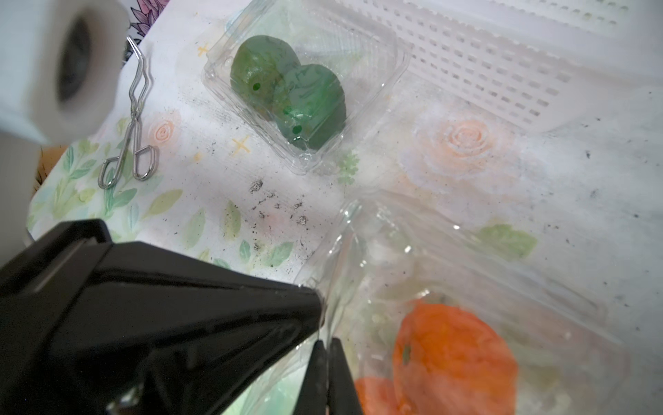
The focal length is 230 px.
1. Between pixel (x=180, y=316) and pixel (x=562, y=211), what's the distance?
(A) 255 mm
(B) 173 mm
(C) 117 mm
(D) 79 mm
(A) 255 mm
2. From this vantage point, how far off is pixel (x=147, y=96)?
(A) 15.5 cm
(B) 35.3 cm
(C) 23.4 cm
(B) 35.3 cm
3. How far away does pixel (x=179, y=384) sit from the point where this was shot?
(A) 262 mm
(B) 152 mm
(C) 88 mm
(C) 88 mm
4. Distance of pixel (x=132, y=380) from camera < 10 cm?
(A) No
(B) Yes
(B) Yes
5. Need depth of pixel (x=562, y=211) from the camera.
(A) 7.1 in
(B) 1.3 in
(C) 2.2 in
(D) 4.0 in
(A) 7.1 in
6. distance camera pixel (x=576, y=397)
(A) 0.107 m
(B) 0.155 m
(B) 0.155 m
